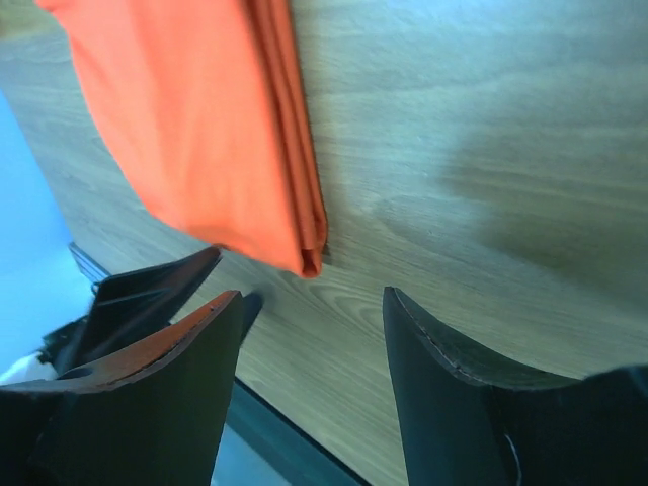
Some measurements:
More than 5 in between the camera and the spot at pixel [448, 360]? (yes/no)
no
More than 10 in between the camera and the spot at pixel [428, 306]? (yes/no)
no
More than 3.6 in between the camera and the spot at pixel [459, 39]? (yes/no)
yes
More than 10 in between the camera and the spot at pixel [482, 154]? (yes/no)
no
